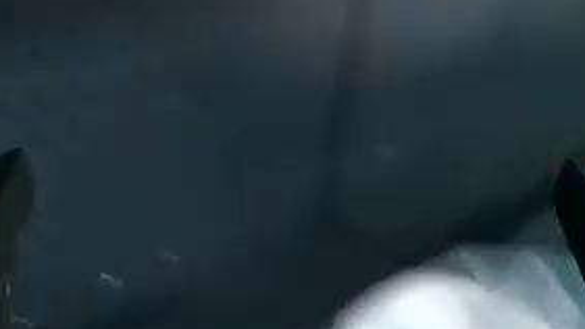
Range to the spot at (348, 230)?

The spot at (348, 230) sits about 67.6 centimeters away.

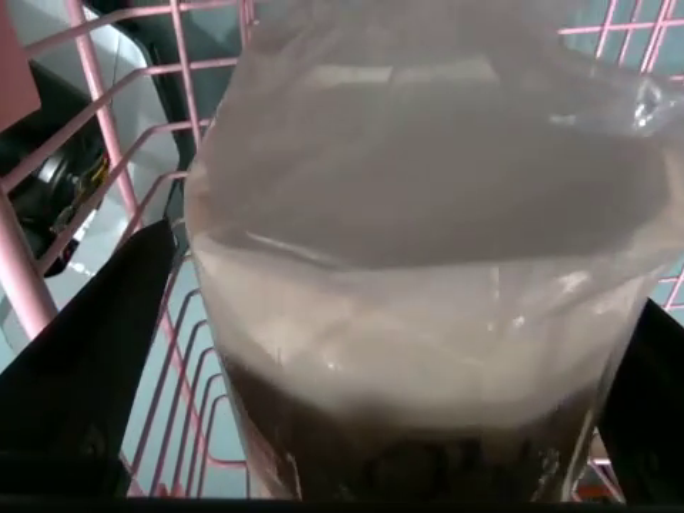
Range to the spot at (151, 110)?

The spot at (151, 110) sits about 52.9 centimeters away.

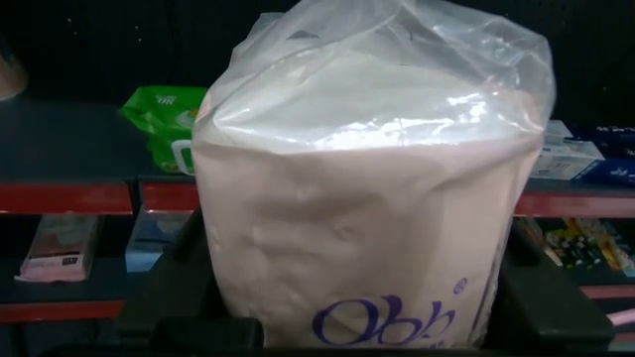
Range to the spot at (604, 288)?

The spot at (604, 288) sits about 86.9 centimeters away.

